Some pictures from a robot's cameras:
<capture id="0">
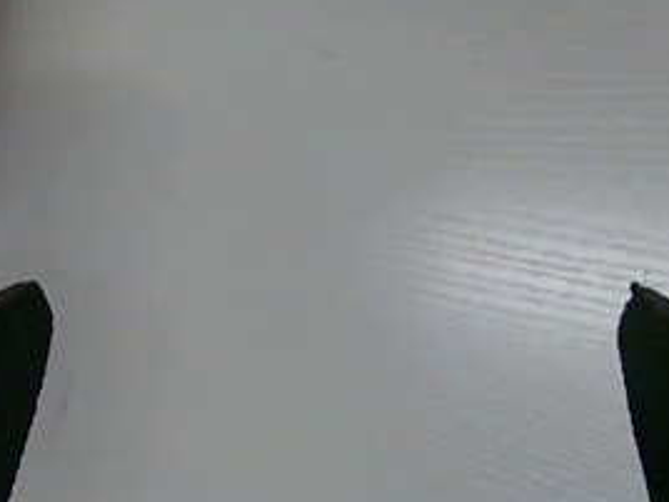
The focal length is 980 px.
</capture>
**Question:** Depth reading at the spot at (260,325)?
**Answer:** 450mm

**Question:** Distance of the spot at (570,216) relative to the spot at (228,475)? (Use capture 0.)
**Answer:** 203mm

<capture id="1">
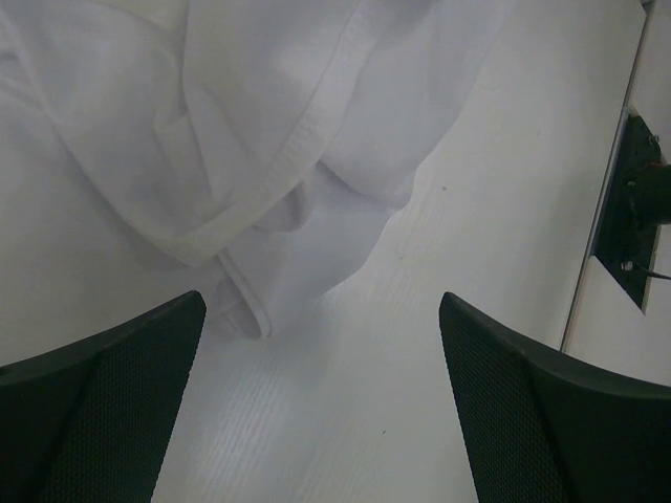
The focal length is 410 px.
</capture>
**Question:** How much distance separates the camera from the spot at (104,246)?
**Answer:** 184mm

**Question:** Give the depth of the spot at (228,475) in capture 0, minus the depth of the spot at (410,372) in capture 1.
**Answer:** 181mm

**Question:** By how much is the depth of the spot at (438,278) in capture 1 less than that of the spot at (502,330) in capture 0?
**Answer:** 76mm

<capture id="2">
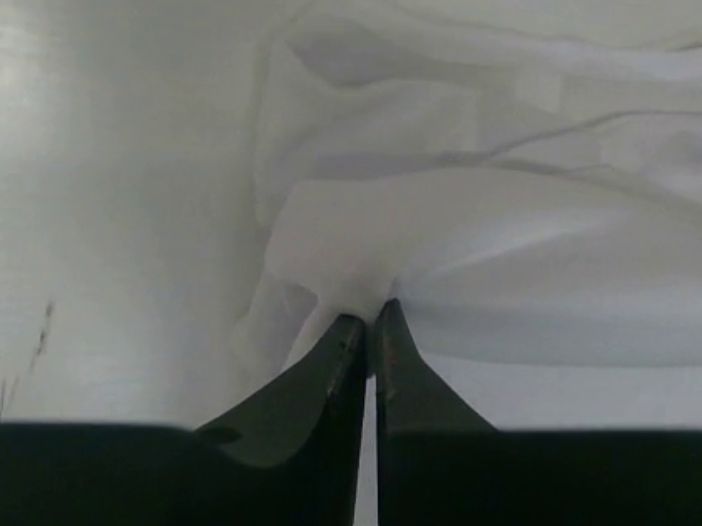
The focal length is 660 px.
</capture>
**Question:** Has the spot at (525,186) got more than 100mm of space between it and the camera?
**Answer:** yes

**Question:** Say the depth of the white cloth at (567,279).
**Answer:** 200mm

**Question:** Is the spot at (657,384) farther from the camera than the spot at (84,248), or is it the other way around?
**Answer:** the spot at (657,384)

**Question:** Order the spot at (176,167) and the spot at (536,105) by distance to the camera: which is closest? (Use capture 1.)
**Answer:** the spot at (176,167)

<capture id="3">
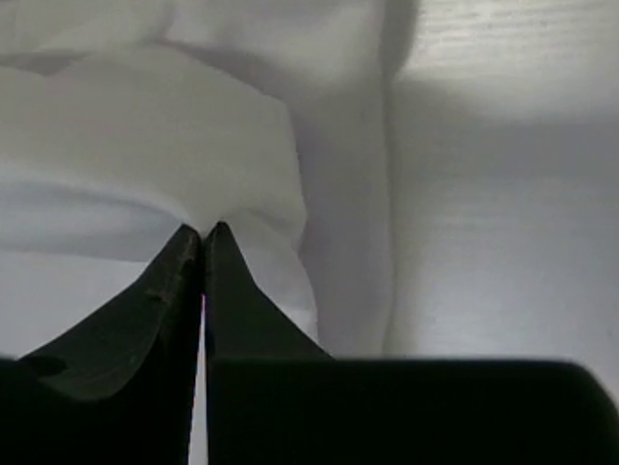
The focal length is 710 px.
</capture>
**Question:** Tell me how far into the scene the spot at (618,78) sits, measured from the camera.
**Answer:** 186mm

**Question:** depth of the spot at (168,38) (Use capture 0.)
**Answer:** 502mm

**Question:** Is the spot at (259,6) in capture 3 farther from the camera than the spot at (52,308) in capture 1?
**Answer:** yes

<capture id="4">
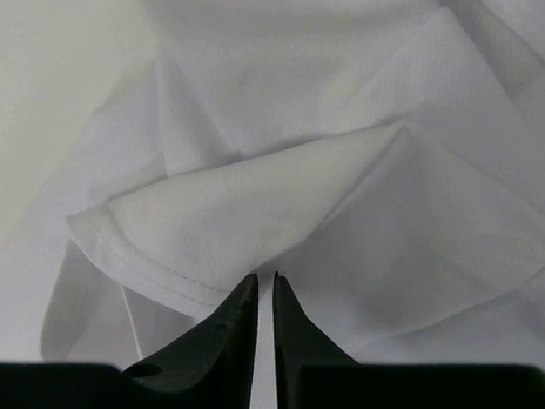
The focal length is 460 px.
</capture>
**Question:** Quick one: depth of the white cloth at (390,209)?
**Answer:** 131mm

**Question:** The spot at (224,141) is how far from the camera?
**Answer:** 148mm

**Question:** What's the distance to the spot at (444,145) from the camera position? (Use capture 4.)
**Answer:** 125mm

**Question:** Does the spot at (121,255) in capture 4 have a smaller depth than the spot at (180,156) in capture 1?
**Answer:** yes

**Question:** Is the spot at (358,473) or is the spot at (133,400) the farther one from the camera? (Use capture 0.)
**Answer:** the spot at (133,400)

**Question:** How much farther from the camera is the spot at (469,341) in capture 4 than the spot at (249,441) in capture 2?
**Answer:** 60mm

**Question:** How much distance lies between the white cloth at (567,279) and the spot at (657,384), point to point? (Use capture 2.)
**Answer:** 167mm

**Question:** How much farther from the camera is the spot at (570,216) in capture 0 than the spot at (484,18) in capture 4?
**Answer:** 235mm

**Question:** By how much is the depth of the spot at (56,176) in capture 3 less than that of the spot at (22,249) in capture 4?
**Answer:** 45mm

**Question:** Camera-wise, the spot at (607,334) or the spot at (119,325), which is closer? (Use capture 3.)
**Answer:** the spot at (119,325)

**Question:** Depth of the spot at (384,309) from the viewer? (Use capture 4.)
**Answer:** 137mm

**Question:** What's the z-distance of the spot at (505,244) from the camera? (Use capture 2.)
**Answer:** 193mm

